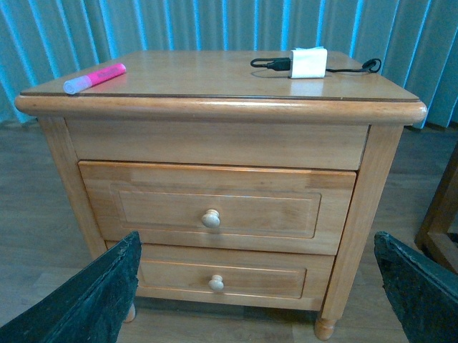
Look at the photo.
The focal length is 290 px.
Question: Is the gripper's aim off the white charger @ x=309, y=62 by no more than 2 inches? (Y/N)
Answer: N.

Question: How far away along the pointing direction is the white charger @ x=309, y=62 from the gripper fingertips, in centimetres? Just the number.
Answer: 32.5

